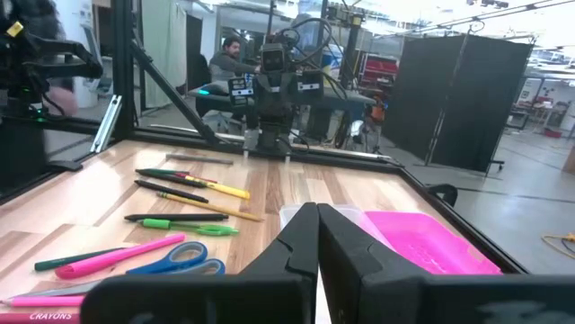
Which vertical way does the arm shift, in its camera's picture, to aim straight at the dark green pen at (48,265)?
Down.

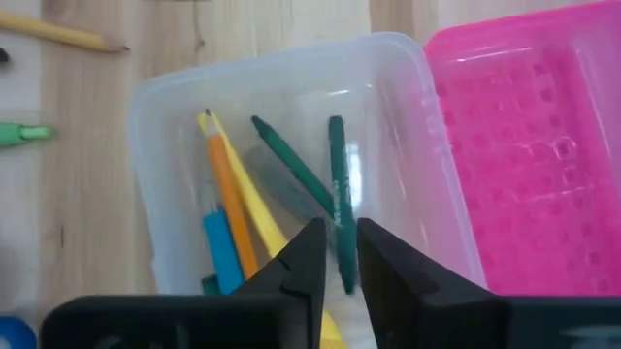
Which vertical way does the arm shift, in its camera's picture, to aim straight at the yellow pencil at (84,39)?
Up.

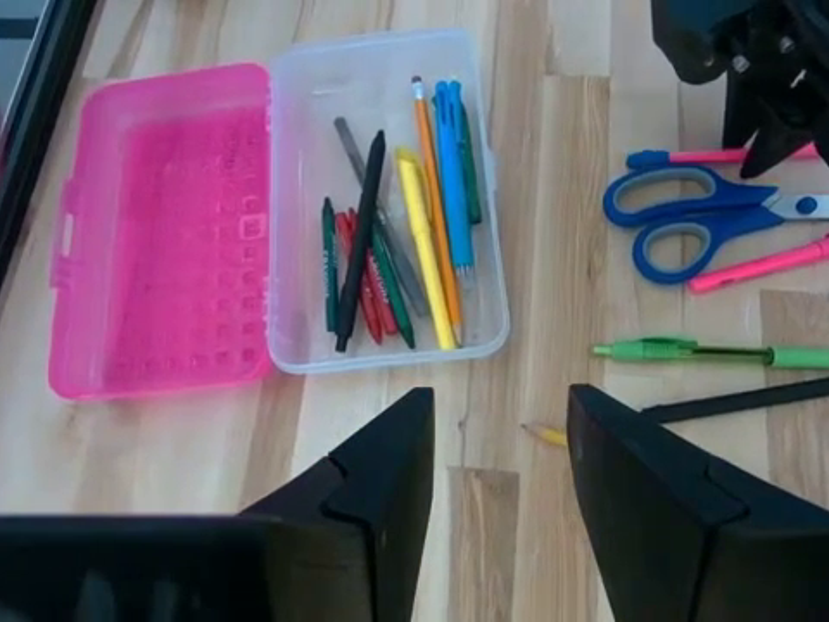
Which vertical way does the arm shift, in its camera's picture, to aim straight at the yellow pencil at (405,158)?
Up.

